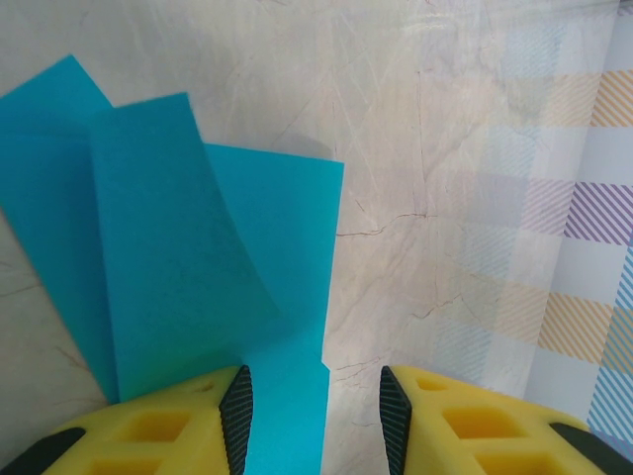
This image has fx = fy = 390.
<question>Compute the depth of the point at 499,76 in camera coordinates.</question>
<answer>21 cm</answer>
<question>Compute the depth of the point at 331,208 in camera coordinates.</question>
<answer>11 cm</answer>
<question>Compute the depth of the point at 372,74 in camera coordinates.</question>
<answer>12 cm</answer>
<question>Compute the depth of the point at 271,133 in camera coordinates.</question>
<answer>9 cm</answer>
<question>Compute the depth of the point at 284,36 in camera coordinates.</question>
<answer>9 cm</answer>
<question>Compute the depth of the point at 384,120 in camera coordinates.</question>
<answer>13 cm</answer>
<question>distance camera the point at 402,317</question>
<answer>17 cm</answer>
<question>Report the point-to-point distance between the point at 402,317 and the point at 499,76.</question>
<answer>14 cm</answer>
